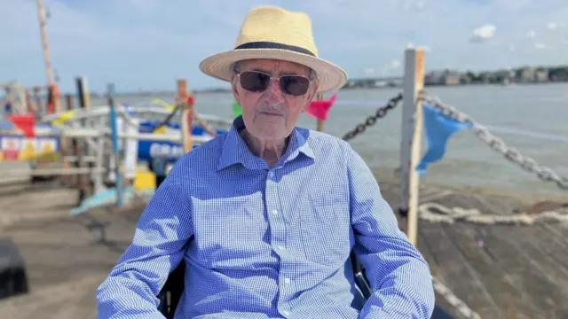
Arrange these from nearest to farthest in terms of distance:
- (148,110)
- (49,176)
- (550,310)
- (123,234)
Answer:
(550,310) → (123,234) → (148,110) → (49,176)

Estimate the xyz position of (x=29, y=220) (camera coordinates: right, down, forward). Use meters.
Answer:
(-3.47, 0.83, 5.62)

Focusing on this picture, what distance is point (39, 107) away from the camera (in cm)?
1714

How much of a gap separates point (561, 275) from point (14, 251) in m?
4.05

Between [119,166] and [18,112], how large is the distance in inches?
410

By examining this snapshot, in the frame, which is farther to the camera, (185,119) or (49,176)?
(49,176)

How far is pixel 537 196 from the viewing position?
6902 mm

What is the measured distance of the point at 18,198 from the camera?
25.9ft

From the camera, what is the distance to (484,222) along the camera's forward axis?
13.5ft

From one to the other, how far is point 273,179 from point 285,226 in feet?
0.61

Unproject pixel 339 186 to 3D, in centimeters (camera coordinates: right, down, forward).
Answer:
(22, 11, 160)

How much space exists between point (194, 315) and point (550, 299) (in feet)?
8.15

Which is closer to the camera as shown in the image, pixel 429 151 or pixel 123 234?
pixel 429 151

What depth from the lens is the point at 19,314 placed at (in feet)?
9.28

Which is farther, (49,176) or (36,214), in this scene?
(49,176)

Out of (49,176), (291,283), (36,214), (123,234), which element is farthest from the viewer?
(49,176)

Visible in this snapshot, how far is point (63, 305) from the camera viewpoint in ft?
9.77

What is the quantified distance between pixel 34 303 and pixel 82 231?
1862mm

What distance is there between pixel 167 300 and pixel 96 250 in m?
2.91

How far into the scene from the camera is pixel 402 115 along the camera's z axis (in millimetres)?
2947

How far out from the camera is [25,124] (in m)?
6.56

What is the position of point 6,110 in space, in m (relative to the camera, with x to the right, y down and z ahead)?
(-10.06, -1.79, 14.94)

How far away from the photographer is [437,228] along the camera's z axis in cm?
411
